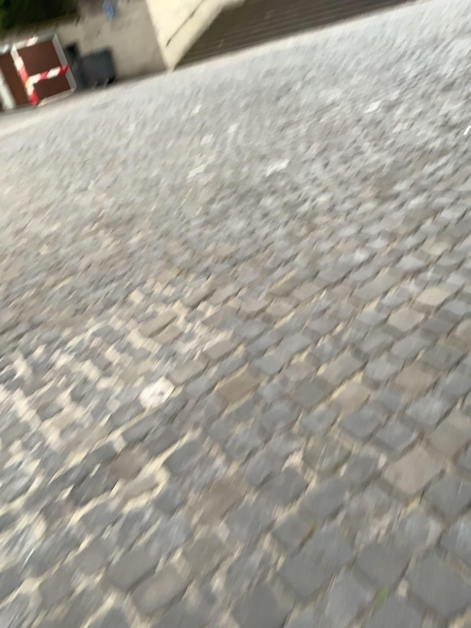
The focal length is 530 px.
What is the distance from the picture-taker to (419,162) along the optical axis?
11.7 feet

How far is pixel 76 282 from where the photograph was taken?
138 inches

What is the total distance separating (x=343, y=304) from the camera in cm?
240

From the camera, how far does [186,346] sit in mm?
2484

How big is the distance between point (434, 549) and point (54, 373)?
1.97m

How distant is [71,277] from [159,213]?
3.18ft

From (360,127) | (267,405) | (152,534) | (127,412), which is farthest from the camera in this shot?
(360,127)

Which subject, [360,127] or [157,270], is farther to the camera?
[360,127]

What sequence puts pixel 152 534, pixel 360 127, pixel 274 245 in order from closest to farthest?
pixel 152 534 → pixel 274 245 → pixel 360 127

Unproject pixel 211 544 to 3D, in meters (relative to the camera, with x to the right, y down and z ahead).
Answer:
(-0.08, 0.69, 1.57)

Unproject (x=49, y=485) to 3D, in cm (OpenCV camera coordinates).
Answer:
(-70, 65, 197)

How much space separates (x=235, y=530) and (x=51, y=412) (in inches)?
46.5

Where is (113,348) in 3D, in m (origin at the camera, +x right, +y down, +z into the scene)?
(-0.63, 0.18, 2.68)

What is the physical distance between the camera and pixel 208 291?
2852 mm

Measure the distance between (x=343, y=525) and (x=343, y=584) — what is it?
0.56 ft

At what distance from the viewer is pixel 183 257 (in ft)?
10.9

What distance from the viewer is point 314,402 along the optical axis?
1944mm

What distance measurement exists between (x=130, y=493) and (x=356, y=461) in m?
0.78

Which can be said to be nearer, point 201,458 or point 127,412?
point 201,458

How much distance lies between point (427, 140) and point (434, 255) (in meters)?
1.79

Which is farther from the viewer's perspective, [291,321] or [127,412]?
[291,321]

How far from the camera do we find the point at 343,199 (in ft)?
11.1

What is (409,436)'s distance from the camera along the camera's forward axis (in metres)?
1.69
